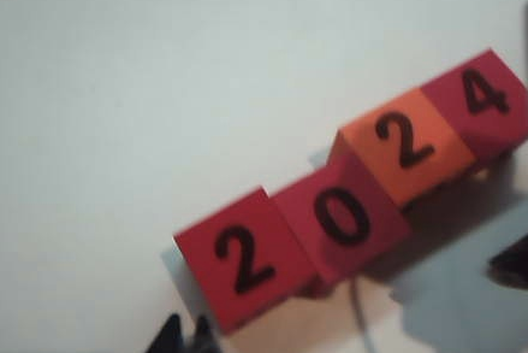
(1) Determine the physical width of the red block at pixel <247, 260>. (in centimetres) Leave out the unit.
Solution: 5.0
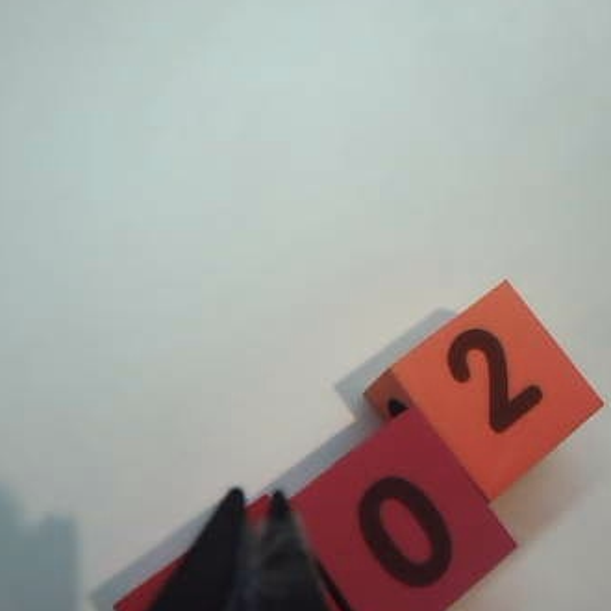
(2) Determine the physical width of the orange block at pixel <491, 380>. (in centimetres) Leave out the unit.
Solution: 4.9
